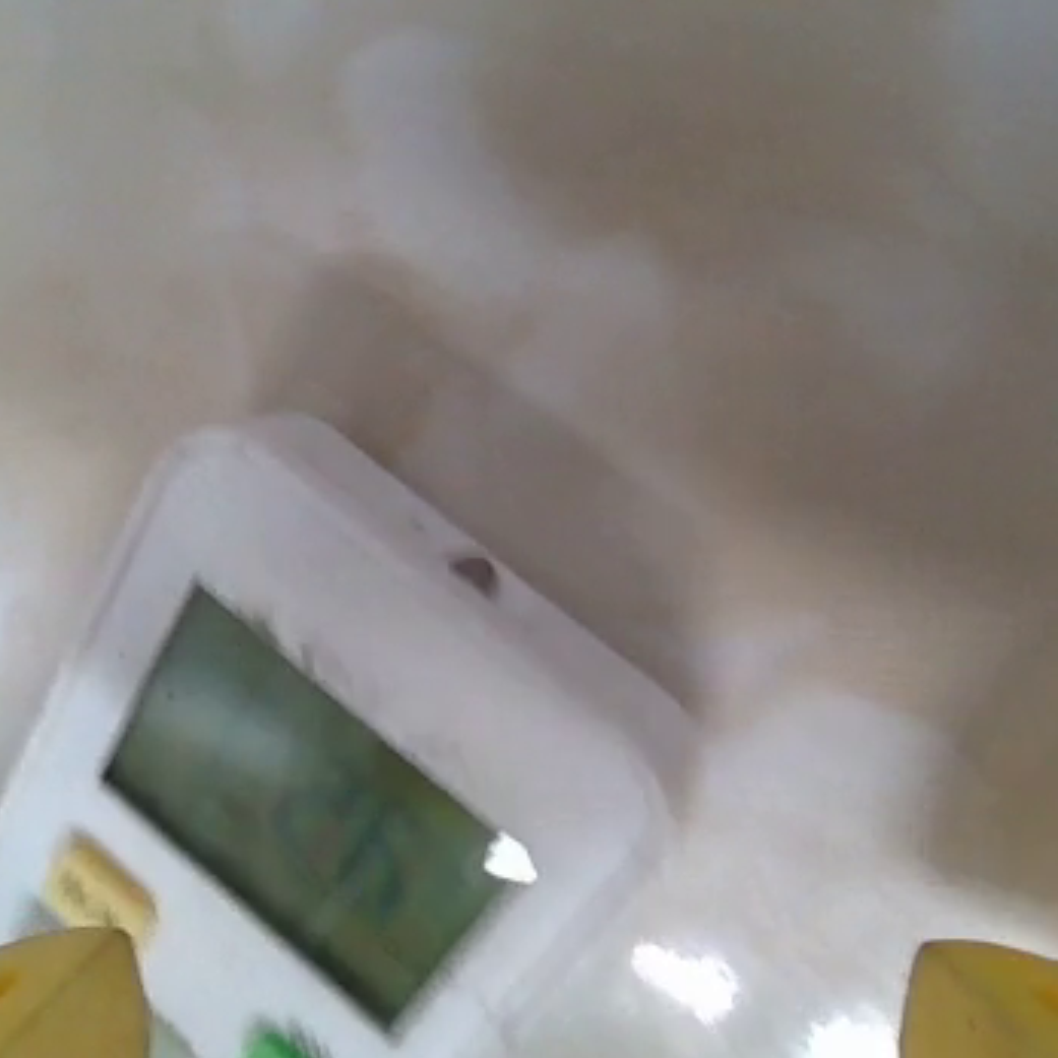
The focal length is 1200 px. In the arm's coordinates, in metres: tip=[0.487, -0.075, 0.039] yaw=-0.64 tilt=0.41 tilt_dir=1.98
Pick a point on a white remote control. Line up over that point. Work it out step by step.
White remote control: at (336, 821)
Going straight down, the gripper lands at: (552, 948)
Offset right in the image ≈ -0.021 m
Offset up in the image ≈ 0.008 m
Image right, in the arm's axes = (cos(yaw), sin(yaw)) = (cos(-0.64), sin(-0.64)) = (0.802, -0.597)
Image up, in the arm's axes = (-sin(yaw), cos(yaw)) = (0.597, 0.802)
Move = offset right × image right + offset up × image up = -0.021 × (0.802, -0.597) + 0.008 × (0.597, 0.802) = (-0.012, 0.019) m
Target = tip + move = (0.487, -0.075) + (-0.012, 0.019) = (0.475, -0.056) m
Length of the move = √((-0.012)² + 0.019²) = 0.022 m
Lined up already (within 0.02 m)? 0.022 ≥ 0.02, so no
